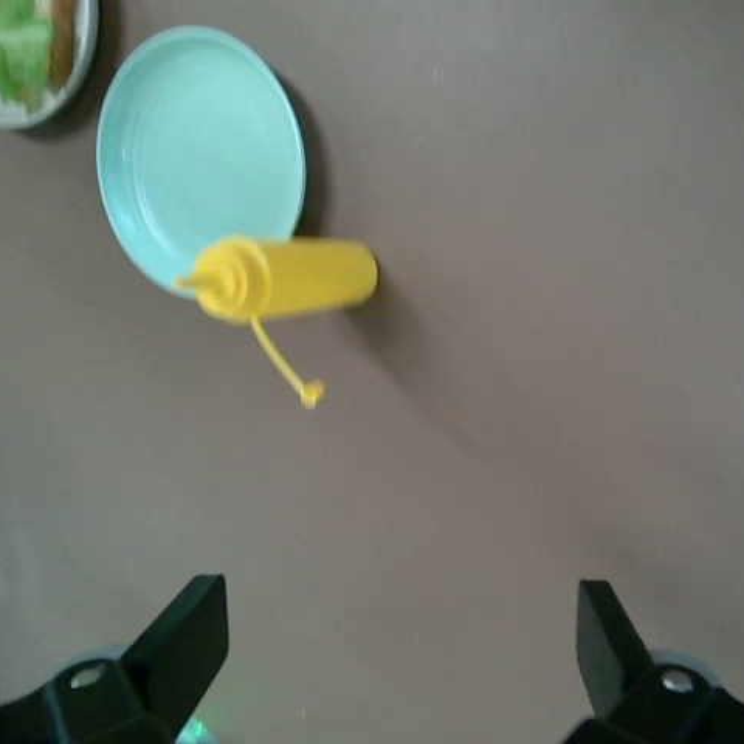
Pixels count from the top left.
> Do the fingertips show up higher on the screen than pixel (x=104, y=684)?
Yes
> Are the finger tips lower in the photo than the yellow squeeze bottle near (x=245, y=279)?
Yes
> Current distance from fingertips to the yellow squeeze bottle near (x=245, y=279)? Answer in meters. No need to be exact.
Approximately 0.22 meters
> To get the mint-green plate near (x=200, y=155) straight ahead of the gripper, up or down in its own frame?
Up
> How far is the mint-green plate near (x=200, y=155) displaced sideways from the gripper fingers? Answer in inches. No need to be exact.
Left by 7 inches
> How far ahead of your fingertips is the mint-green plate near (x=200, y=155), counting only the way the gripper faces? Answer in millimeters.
Approximately 345 millimeters
